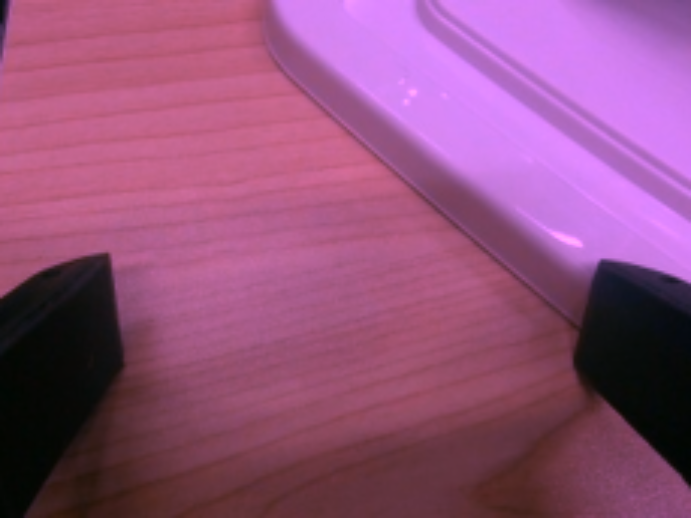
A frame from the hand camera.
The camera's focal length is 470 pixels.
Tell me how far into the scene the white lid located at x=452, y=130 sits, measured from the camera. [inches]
4.7

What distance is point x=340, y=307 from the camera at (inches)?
4.2

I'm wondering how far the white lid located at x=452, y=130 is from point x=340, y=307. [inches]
2.1

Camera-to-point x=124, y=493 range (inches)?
3.4

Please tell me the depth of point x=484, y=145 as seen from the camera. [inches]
4.7

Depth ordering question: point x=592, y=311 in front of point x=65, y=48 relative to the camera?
yes

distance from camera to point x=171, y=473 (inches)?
3.5

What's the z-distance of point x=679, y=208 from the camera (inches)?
4.8

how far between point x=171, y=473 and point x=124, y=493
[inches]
0.4

